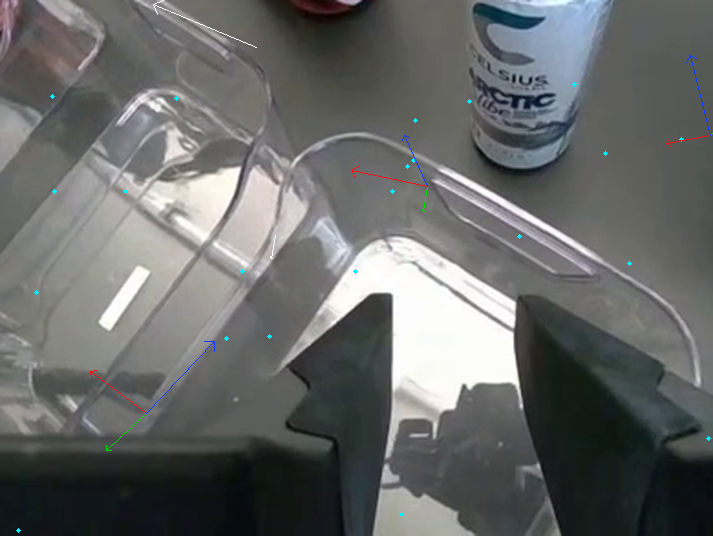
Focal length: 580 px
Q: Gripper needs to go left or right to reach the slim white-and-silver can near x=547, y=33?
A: right
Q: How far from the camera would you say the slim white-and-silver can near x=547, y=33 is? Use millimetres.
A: 207
